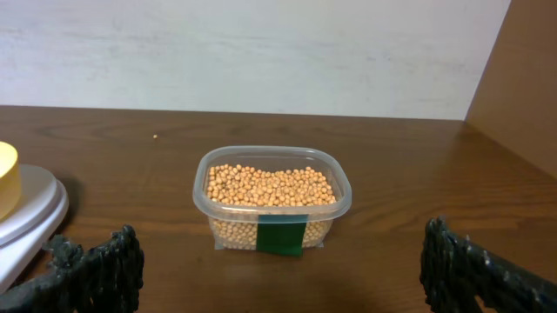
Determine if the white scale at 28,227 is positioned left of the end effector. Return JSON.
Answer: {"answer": true}
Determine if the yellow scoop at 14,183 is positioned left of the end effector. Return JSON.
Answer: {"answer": true}
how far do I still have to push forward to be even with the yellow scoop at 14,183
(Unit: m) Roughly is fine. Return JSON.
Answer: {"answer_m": 0.16}
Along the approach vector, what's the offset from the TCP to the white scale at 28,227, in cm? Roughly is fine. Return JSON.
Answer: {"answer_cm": 14}
